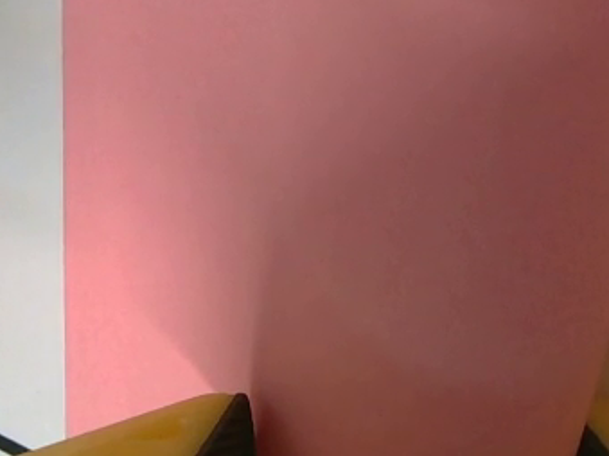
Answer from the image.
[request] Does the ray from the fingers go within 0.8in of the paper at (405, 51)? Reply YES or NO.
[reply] NO
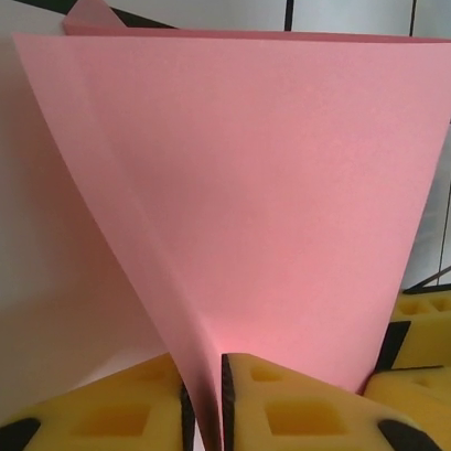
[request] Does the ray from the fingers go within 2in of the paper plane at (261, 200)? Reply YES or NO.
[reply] YES
